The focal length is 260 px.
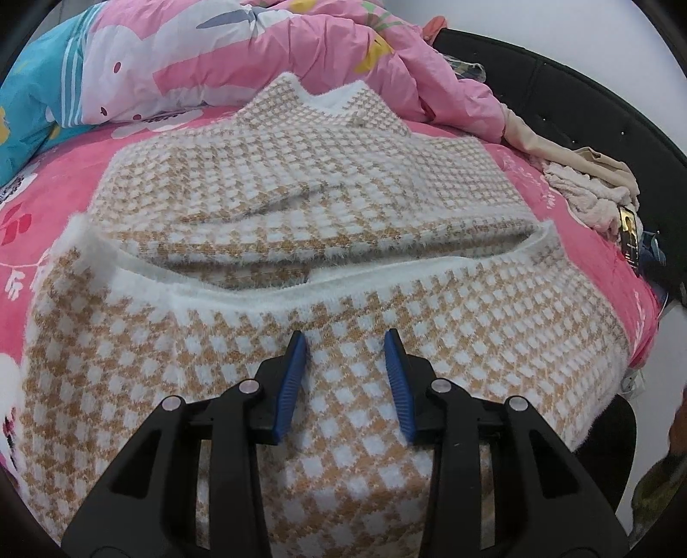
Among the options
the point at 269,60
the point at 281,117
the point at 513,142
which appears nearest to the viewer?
the point at 281,117

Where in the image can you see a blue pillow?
(39, 112)

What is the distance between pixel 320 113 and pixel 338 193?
0.669ft

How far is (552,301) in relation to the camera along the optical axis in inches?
6.41

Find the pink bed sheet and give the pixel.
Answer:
[43, 206]

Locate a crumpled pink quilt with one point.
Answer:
[215, 56]

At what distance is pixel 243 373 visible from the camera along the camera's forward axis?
0.330 ft

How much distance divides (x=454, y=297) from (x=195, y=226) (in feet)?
0.494

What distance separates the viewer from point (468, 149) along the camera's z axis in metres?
0.286

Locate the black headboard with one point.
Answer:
(580, 99)

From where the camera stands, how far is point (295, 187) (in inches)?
6.25

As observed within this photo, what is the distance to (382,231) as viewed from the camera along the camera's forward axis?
0.458ft

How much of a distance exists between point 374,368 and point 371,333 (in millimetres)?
17

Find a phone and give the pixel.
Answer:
[628, 234]

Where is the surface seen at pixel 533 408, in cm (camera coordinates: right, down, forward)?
(6.0, 4.3, 6.0)

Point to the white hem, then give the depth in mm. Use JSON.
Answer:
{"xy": [242, 295], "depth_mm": 121}

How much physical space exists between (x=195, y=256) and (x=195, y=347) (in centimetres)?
4.6

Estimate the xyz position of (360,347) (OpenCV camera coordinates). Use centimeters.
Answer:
(0.7, 3.4, 11.8)

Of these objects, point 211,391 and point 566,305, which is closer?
point 211,391

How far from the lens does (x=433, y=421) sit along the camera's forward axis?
0.066 meters

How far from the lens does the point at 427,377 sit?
0.281 ft

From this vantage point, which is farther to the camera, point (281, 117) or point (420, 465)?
point (281, 117)

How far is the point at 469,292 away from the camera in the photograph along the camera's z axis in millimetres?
146
